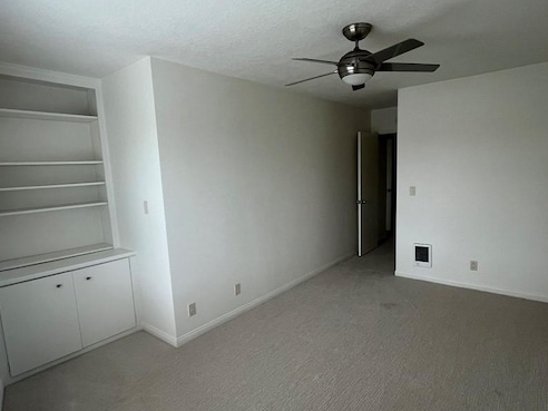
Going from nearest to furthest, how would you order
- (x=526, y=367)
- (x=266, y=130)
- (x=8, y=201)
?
(x=526, y=367), (x=8, y=201), (x=266, y=130)

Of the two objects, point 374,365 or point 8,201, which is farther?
point 8,201

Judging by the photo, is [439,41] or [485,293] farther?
[485,293]

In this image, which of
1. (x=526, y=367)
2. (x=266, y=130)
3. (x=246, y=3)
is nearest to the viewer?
(x=246, y=3)

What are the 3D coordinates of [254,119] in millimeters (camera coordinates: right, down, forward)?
(-205, -901, 3538)

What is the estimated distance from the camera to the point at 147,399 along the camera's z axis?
86.4 inches

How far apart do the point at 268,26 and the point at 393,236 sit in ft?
17.3

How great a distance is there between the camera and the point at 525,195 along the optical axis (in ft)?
11.3

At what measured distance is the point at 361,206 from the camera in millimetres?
5025

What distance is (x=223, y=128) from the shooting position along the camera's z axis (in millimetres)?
3203

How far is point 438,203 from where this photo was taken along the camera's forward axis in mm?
4006

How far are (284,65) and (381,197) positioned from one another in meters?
4.14

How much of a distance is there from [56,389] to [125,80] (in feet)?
8.10

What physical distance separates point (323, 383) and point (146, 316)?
71.8 inches

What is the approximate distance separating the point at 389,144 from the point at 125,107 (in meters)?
5.19

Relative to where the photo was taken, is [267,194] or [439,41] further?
[267,194]

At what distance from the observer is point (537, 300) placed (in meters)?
3.43

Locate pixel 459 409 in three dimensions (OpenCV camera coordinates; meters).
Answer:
(1.14, 1.25, 1.98)

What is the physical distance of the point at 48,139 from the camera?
3.08 metres

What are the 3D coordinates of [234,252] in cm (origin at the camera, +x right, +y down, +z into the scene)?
(-40, 48, 337)

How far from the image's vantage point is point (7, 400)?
2256 millimetres

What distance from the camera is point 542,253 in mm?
3399

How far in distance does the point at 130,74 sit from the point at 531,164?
155 inches
